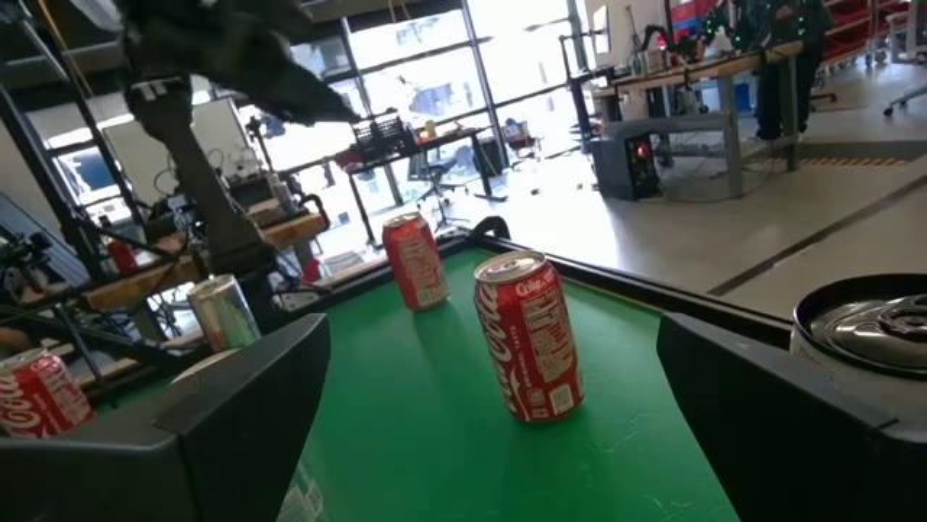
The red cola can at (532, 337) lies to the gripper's right.
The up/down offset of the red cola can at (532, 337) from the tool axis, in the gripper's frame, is 10.1 cm down.
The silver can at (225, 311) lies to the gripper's left.
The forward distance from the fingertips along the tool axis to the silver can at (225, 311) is 31.2 cm.
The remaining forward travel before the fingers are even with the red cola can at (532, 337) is 18.1 cm.
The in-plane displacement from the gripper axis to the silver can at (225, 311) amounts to 24.5 cm left and 14.8 cm down.
